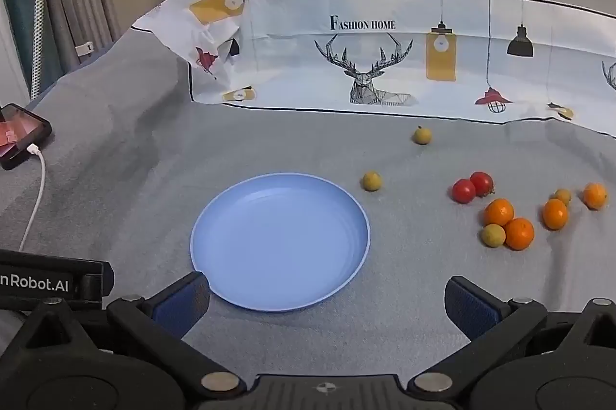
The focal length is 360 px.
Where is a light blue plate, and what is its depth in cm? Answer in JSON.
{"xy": [278, 241], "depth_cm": 40.0}
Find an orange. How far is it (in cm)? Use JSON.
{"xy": [520, 233], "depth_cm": 37.2}
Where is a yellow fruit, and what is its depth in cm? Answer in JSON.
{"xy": [493, 235], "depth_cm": 38.1}
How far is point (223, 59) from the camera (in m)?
0.678
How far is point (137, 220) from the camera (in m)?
0.429
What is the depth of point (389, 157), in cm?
51.2
